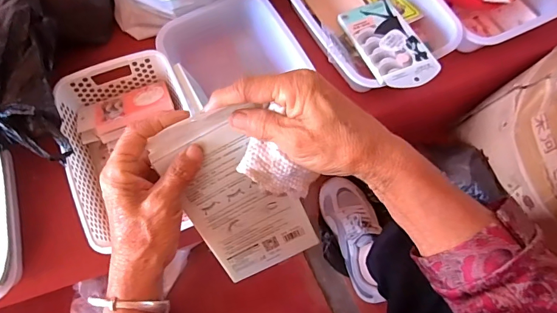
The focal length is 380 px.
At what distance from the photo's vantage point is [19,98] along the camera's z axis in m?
0.513

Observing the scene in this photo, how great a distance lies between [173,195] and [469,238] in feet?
0.678

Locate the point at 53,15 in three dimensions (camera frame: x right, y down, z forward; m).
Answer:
(-0.378, -0.235, 0.608)

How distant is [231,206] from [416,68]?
439mm

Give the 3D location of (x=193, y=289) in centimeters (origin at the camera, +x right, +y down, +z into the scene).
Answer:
(-17.2, 26.6, 73.4)

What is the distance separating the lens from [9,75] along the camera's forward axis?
1.698ft

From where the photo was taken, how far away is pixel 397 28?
0.684m

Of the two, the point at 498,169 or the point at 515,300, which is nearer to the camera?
the point at 515,300

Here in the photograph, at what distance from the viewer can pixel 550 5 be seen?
0.752 meters

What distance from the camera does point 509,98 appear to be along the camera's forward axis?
0.710 meters

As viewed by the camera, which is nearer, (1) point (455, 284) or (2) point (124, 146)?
(2) point (124, 146)

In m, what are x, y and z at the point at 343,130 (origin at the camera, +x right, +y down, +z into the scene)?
(0.040, -0.016, 0.261)

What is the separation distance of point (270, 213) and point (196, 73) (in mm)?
458

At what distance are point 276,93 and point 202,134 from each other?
66mm

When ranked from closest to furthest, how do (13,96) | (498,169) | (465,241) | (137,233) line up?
(137,233) < (465,241) < (13,96) < (498,169)

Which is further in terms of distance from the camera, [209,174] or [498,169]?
[498,169]

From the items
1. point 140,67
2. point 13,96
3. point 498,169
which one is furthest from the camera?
point 498,169

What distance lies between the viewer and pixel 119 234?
25.6cm

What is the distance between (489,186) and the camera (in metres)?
0.728

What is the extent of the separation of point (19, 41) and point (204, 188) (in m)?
0.435

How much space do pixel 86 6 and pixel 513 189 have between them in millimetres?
789

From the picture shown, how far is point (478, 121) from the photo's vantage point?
31.26 inches

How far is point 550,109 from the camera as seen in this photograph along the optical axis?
0.598 m
